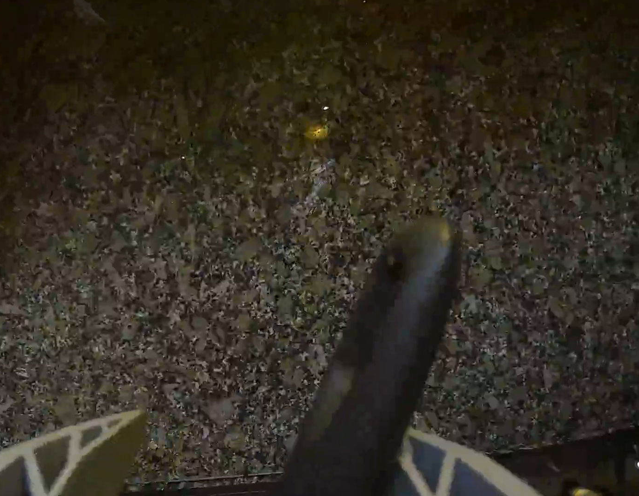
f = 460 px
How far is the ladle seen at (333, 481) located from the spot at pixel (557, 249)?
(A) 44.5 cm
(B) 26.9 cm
(A)
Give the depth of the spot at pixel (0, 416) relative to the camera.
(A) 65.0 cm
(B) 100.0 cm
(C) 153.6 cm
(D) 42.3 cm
(D)
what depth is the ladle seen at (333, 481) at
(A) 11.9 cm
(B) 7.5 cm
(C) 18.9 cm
(B)
